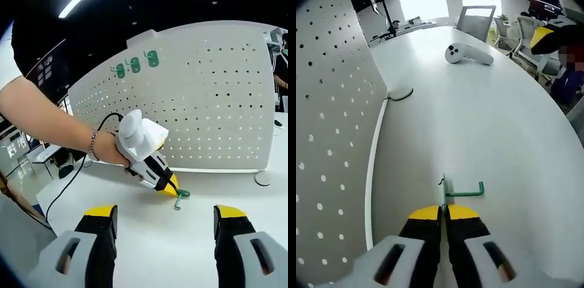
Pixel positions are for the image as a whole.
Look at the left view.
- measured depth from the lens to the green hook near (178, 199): 257mm
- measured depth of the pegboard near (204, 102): 245mm
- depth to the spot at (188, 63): 224mm
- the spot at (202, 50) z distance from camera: 193mm
